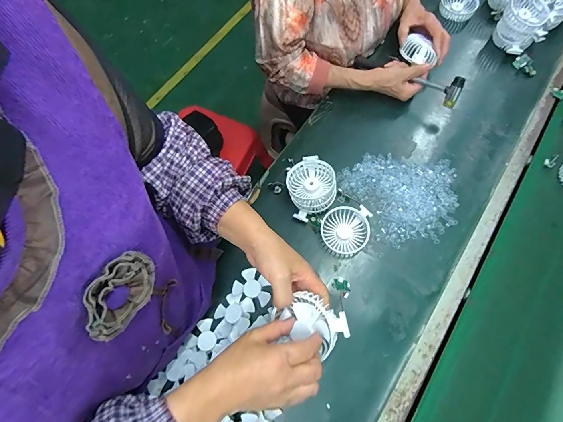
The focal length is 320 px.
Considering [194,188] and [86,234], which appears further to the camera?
[194,188]

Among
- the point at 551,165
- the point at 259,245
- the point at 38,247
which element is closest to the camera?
the point at 38,247

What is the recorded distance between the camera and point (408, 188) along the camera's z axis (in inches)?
24.32

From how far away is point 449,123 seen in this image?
2.231ft

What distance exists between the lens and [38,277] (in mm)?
222

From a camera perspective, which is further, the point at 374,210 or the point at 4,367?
the point at 374,210

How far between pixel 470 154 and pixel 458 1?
454mm

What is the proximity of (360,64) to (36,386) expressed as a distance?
733 mm

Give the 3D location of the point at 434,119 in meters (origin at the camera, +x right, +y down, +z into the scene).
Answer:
(0.358, -0.214, 0.702)

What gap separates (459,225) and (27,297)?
630mm

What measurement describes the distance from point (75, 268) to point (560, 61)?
103.6 centimetres

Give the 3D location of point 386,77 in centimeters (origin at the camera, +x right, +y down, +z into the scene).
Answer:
(22.5, -28.4, 64.2)

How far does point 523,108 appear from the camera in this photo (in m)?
0.671

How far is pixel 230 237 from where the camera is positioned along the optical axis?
1.446 ft

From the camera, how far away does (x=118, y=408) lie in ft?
1.094

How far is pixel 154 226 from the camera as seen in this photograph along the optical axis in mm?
331

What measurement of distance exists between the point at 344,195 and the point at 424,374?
34.5 centimetres

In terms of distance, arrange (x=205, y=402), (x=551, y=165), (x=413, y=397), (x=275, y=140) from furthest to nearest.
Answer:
(x=275, y=140) > (x=551, y=165) > (x=413, y=397) > (x=205, y=402)

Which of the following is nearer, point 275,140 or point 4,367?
point 4,367

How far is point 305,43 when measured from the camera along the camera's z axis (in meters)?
0.674

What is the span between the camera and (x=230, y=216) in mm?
421

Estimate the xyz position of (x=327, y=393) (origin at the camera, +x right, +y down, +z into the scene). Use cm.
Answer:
(8.0, 30.4, 54.4)

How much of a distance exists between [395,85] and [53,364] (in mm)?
682
